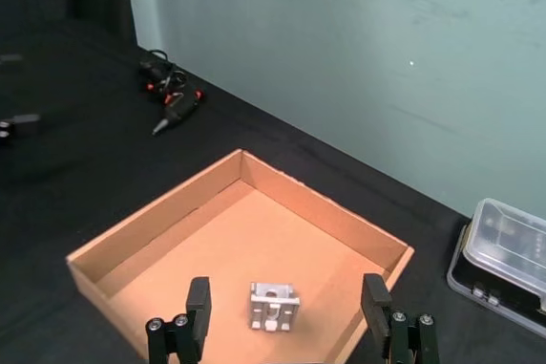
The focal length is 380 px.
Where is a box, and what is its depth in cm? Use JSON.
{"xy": [241, 223], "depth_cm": 37.8}
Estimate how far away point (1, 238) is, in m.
0.336
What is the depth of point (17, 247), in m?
0.330
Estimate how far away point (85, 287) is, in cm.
28.5
